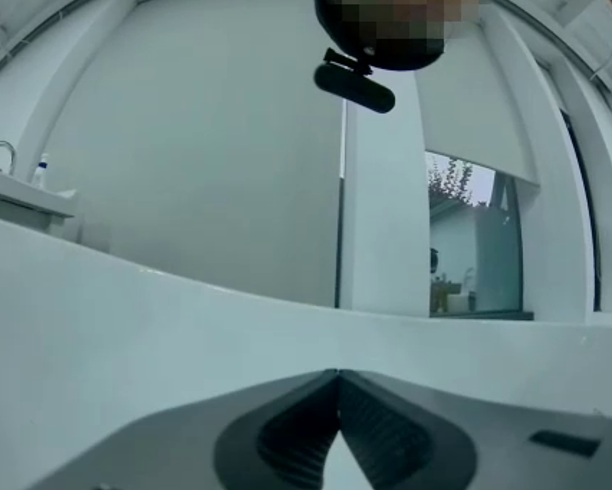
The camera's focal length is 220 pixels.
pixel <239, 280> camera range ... 690 millimetres
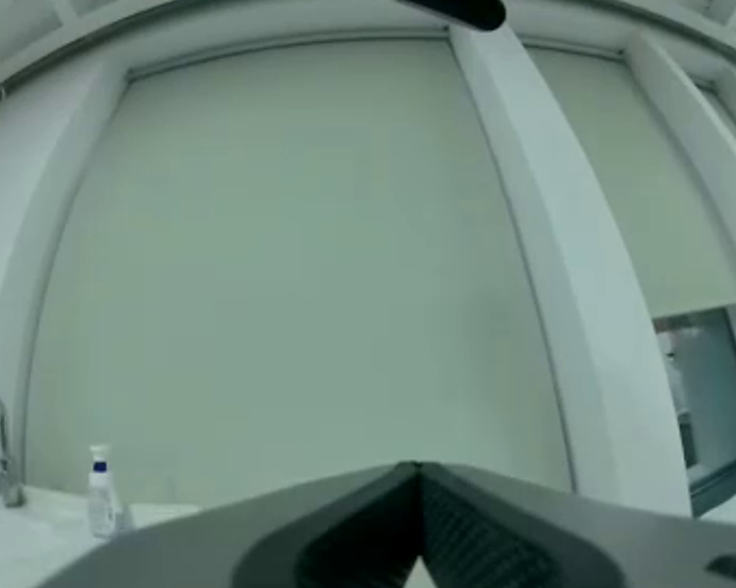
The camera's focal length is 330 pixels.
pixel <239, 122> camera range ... 1105 millimetres
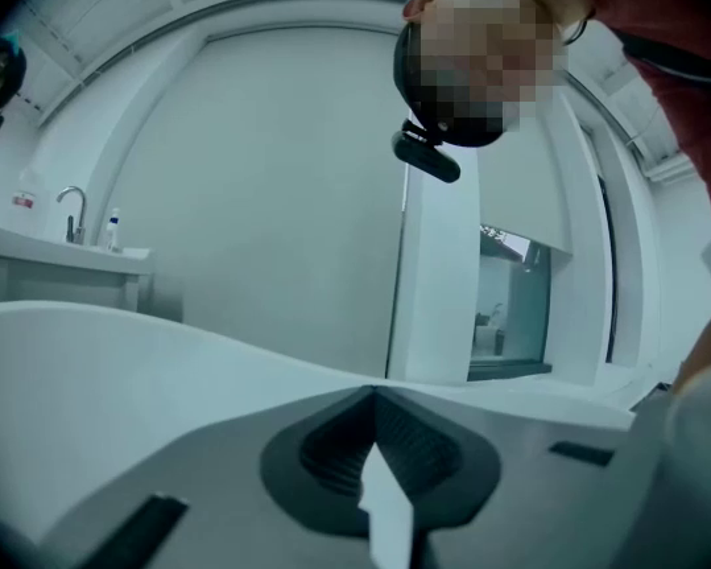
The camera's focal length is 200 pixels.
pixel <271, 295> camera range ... 718 millimetres
